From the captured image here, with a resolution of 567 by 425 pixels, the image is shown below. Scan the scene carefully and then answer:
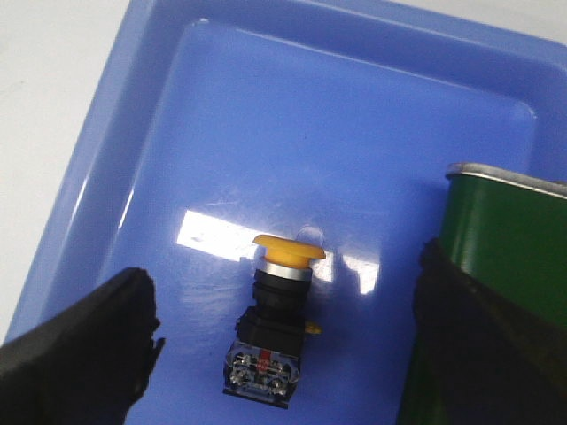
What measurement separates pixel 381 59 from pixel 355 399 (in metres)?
0.194

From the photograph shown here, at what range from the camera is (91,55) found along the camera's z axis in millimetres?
272

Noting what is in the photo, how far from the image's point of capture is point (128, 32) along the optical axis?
24.1 centimetres

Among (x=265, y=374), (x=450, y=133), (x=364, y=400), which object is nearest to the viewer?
(x=265, y=374)

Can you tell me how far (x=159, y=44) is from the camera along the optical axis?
252 mm

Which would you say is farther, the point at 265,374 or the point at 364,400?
the point at 364,400

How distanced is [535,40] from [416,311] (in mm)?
196

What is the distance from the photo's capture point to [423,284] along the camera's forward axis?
111mm

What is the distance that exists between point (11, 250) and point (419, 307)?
0.238 metres

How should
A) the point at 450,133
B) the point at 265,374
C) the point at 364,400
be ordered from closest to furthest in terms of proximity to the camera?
the point at 265,374, the point at 364,400, the point at 450,133

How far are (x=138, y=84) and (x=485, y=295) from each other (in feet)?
0.705

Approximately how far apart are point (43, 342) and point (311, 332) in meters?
0.168

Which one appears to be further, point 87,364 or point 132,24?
point 132,24

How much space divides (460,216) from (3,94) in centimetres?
27.0

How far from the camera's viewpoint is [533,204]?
0.184 meters

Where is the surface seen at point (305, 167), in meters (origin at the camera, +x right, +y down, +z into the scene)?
(0.012, -0.015, 0.258)

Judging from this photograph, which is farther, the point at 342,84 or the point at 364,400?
the point at 342,84

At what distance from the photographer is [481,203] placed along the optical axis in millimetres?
185

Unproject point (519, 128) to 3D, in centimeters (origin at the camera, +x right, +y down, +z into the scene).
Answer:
(13.9, -3.8, 25.8)

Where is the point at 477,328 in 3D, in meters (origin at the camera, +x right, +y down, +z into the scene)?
(0.037, 0.026, 0.084)

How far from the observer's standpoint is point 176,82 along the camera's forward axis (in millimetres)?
267

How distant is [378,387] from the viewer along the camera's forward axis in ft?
0.775

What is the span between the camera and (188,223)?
254 mm
